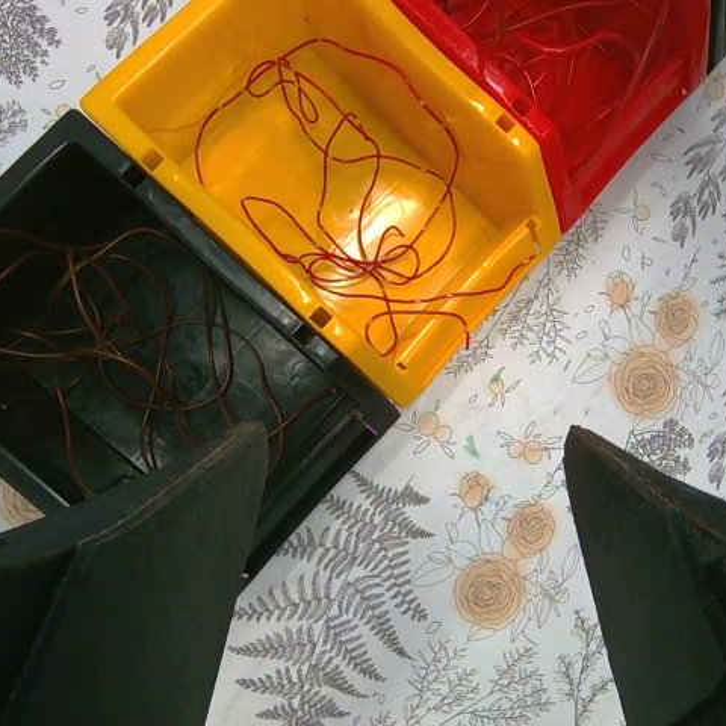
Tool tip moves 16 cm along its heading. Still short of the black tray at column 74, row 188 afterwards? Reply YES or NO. NO
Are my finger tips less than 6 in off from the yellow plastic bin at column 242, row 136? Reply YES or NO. NO
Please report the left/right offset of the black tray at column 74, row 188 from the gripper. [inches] Left: 5.5 in
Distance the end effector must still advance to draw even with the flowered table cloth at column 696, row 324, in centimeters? 15.9 cm
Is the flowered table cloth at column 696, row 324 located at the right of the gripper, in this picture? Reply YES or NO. YES
